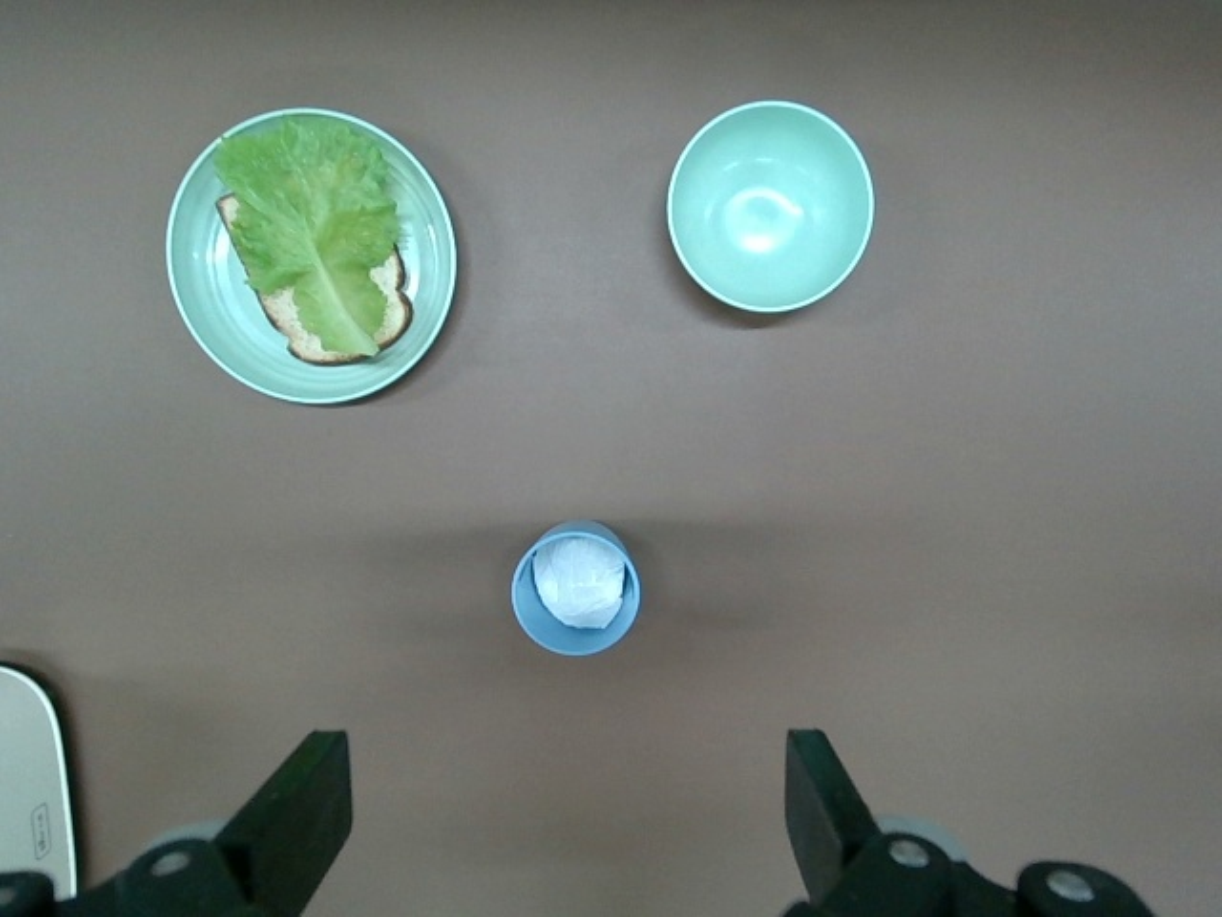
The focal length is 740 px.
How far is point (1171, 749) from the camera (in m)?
0.58
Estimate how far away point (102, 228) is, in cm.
52.9
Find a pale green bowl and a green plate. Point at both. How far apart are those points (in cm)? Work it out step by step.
Pale green bowl: pixel (770, 205), depth: about 52.2 cm
Green plate: pixel (209, 308), depth: about 52.3 cm
Difference across the image: about 40.5 cm
Depth difference = 52.3 - 52.2 = 0.1 cm
Distance = sqrt(difference across the image^2 + depth difference^2) = sqrt(40.5^2 + 0.1^2) = 40.5 cm
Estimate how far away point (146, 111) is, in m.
0.52
